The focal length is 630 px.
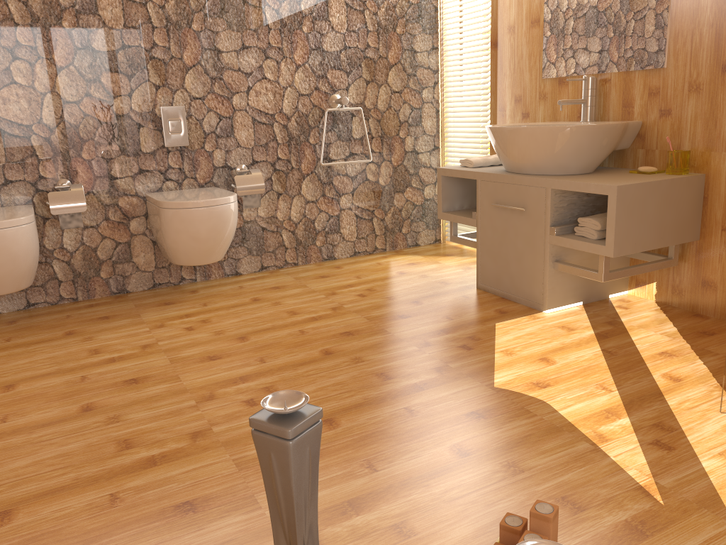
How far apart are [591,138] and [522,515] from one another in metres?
1.67

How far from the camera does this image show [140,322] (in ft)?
9.20

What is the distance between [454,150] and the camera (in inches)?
154

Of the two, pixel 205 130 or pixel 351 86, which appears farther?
pixel 351 86

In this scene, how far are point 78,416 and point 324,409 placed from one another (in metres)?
0.76

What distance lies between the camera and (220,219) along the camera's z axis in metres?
2.91

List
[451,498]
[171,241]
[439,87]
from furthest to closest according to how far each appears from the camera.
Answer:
[439,87] > [171,241] > [451,498]

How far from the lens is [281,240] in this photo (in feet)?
11.8

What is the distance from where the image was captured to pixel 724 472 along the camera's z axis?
58.9 inches

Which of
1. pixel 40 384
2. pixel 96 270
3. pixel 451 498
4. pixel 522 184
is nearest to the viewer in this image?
pixel 451 498

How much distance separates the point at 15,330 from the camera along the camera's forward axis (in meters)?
2.77

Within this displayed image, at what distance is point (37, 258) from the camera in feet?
8.99

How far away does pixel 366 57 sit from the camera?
3619 mm

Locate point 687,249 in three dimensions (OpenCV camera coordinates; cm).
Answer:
(134, -10, 260)

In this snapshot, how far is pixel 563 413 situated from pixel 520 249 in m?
1.08

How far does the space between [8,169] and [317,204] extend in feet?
5.14

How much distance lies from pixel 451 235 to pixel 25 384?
2.04 meters

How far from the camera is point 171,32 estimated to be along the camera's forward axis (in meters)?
3.11

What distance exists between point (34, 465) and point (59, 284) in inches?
63.9

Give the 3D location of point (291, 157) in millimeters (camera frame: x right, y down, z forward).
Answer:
(-404, -642, 3526)

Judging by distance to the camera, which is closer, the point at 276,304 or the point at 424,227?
the point at 276,304

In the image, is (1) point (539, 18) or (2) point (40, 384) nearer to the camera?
(2) point (40, 384)

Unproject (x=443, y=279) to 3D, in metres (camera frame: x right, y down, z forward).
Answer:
(0.42, 0.04, 3.27)
